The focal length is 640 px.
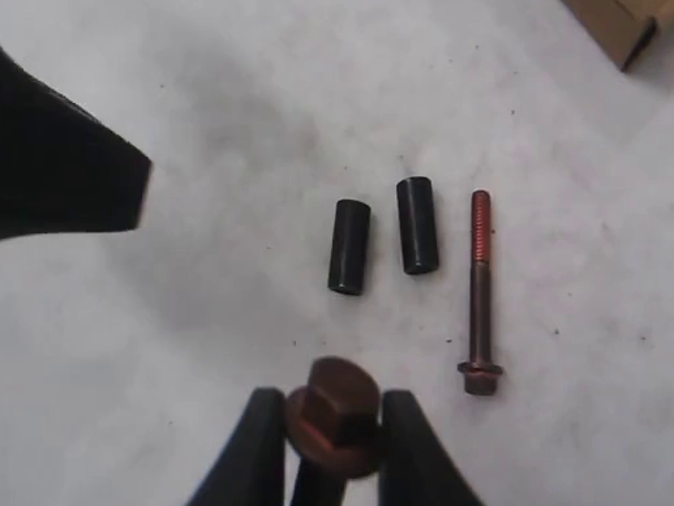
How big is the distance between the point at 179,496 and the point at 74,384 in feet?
0.22

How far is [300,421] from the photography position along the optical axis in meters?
0.11

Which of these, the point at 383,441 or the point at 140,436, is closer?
the point at 383,441

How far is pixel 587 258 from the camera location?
0.861 ft

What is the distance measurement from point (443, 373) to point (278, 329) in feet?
0.23

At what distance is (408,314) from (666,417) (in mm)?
103

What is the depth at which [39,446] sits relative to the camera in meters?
0.29

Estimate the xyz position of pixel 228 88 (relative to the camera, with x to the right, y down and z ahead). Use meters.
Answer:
(-0.050, -0.076, 0.303)

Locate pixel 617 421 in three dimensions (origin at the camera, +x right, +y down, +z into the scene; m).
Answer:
(0.106, 0.064, 0.250)

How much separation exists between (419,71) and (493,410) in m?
0.15

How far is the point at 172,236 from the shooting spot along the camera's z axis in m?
0.29

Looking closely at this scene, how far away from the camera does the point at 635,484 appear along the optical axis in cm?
24.5

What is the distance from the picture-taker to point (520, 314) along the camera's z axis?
0.26 metres

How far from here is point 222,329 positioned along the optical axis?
0.28 meters

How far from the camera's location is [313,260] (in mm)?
280

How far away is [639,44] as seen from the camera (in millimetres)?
260

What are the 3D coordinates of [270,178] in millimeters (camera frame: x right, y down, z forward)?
(-30, -33, 290)

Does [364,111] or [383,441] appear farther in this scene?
[364,111]

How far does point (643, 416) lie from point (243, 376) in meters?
0.16

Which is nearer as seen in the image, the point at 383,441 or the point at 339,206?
the point at 383,441

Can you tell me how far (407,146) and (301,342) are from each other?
9.5 cm
